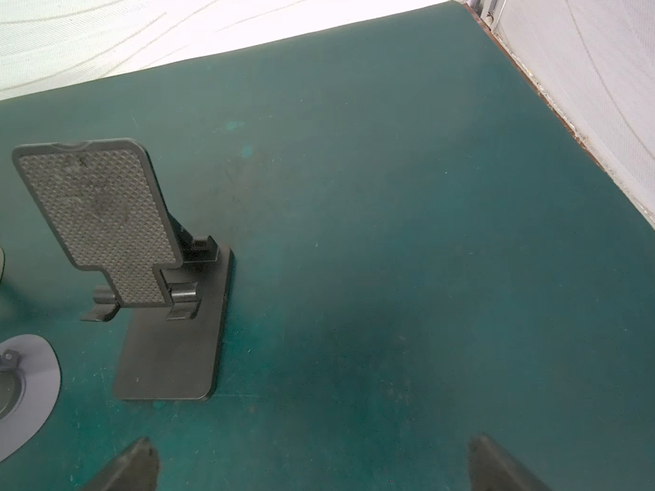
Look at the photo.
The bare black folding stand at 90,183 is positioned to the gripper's left.
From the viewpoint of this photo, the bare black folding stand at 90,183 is 0.16 m away.
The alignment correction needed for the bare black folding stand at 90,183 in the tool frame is 0.11 m left and 0.05 m up.
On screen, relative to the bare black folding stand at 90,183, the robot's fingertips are lower.
